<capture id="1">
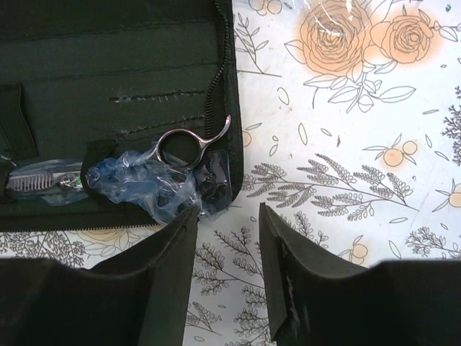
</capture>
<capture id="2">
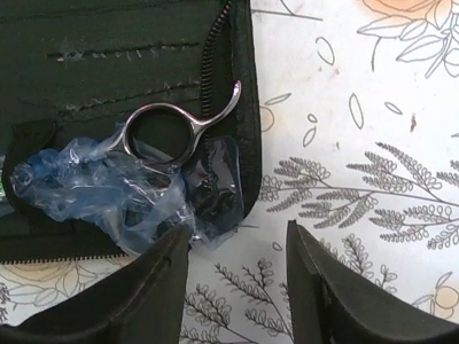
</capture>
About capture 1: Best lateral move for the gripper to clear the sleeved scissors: right.
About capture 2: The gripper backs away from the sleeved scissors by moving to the right.
